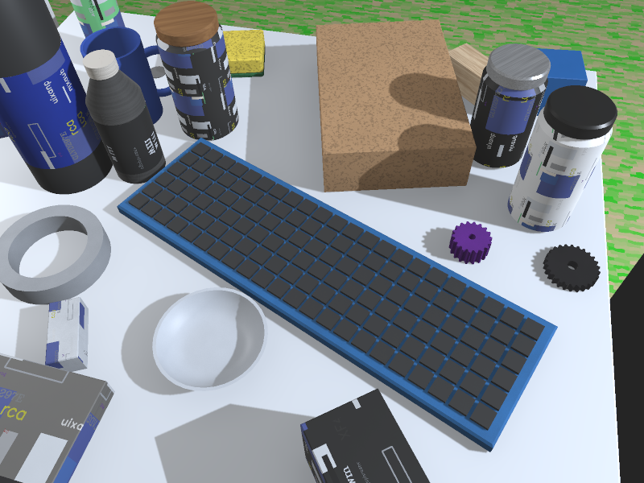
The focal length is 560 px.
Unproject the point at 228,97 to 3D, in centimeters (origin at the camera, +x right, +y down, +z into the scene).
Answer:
(-10.6, -16.4, 63.7)

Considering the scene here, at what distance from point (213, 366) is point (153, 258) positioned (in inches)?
5.64

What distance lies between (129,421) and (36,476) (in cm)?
7.6

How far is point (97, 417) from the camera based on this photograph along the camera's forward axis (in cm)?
46.3

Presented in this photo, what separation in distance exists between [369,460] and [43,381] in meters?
0.282

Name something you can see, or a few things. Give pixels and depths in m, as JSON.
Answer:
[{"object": "bottle", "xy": [121, 119], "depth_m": 0.561}, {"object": "jar", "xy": [197, 69], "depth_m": 0.586}, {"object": "box", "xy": [390, 108], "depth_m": 0.609}]

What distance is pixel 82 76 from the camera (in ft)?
2.481

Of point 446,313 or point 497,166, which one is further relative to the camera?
point 497,166

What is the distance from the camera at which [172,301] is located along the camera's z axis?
1.763 feet

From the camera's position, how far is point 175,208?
586 millimetres

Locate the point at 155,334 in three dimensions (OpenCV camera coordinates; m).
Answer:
(-0.146, 0.082, 0.492)

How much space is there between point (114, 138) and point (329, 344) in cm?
30.7

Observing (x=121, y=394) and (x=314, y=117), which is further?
(x=314, y=117)

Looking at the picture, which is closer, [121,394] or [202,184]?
[121,394]

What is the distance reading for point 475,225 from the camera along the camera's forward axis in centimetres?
55.8

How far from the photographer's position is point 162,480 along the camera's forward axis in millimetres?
438

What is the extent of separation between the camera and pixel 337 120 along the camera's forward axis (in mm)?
600

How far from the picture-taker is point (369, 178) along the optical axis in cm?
60.1
